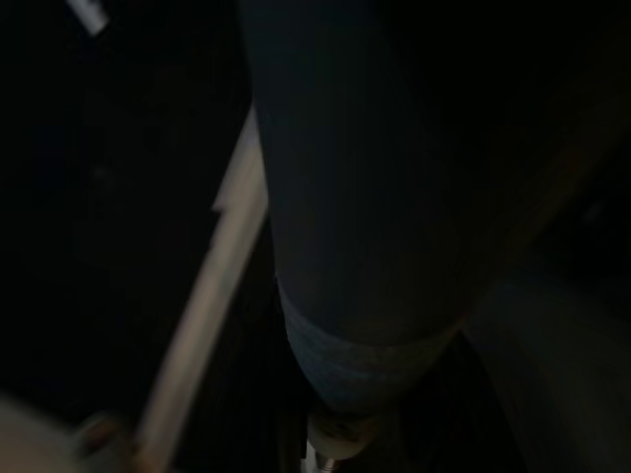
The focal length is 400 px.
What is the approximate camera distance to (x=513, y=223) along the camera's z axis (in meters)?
0.045

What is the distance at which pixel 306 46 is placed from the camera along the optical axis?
0.042 meters

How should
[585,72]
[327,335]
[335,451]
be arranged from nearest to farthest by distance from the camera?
[585,72]
[327,335]
[335,451]

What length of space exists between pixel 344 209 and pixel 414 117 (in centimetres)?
1.3

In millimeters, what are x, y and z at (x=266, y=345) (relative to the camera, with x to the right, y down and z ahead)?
(-9, 18, 67)

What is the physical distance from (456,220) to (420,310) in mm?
16

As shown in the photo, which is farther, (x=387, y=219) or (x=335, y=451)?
(x=335, y=451)

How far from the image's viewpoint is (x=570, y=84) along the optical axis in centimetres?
3.7

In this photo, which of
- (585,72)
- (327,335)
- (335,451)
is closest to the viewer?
(585,72)

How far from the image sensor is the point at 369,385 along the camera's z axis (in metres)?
0.063

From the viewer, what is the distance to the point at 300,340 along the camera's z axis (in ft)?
0.203

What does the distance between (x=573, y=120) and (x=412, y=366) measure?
0.136 feet

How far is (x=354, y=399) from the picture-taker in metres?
0.067

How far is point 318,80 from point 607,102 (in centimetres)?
2.7

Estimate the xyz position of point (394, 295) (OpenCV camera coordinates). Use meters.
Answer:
(0.010, 0.008, 0.054)

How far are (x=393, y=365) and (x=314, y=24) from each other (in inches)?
1.85

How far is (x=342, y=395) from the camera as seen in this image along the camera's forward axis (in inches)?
2.63

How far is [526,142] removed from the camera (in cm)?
4.0

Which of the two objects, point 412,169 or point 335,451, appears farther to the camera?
point 335,451

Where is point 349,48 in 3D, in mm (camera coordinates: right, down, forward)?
(3, -19, 40)

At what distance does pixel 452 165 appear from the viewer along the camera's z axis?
4.2 cm
